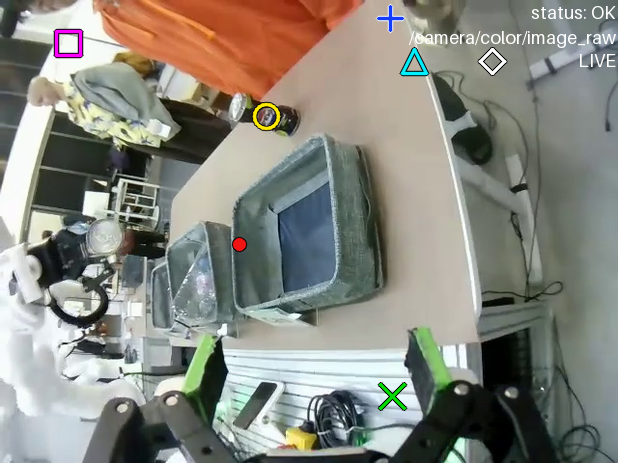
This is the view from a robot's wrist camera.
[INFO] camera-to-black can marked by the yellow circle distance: 25.0 inches
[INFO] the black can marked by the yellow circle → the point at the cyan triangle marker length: 12.0 inches
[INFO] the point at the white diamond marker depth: 46.1 inches
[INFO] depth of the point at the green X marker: 22.8 inches
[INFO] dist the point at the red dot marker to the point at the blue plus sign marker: 19.2 inches
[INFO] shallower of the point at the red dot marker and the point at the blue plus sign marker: the point at the blue plus sign marker
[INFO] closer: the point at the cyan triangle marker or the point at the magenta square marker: the point at the cyan triangle marker
